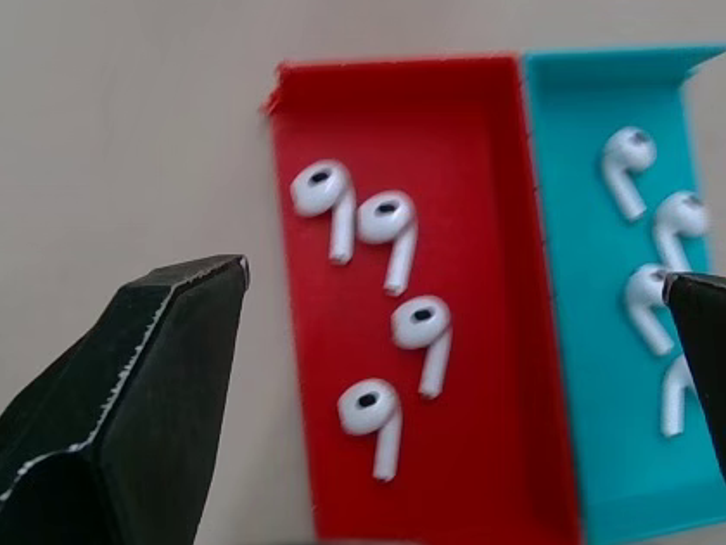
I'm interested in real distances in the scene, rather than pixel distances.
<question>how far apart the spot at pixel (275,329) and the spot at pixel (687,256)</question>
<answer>13.8 centimetres</answer>
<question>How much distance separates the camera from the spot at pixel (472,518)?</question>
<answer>21.0 centimetres</answer>
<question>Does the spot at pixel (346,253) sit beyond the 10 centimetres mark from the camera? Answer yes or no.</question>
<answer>Yes</answer>
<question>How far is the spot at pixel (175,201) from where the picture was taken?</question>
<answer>20.8 centimetres</answer>
